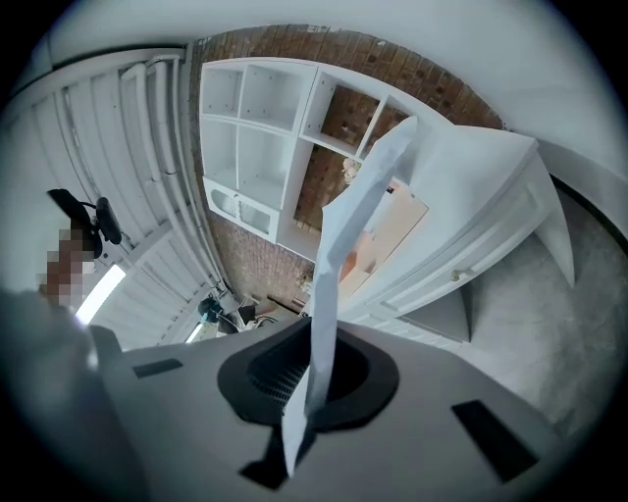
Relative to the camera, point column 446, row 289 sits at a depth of 12.7 inches.
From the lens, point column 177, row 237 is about 69.1 inches away.
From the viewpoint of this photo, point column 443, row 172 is 13.1 inches away.
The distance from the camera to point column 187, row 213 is 56.1 inches.
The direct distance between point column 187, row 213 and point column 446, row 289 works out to 88.1 inches.
